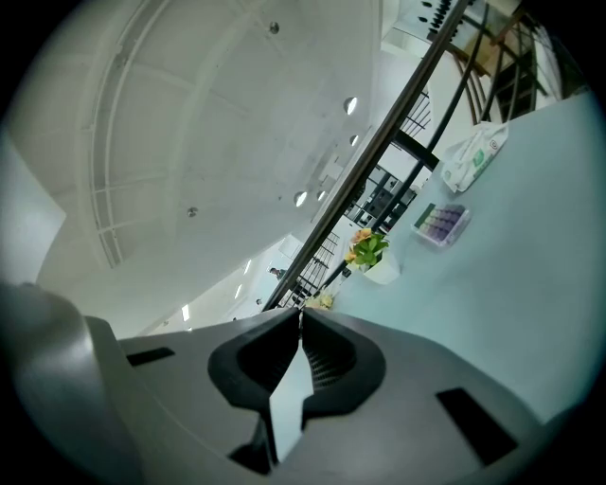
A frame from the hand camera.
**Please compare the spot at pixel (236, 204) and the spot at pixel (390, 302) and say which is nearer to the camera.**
The spot at pixel (390, 302)

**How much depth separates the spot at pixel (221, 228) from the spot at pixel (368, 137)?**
1.60 m

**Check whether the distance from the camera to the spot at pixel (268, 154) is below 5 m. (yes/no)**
Yes

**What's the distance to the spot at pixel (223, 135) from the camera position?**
2.17 m

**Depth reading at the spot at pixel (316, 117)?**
3.50 m

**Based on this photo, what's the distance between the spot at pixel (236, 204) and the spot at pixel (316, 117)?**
3.45 m

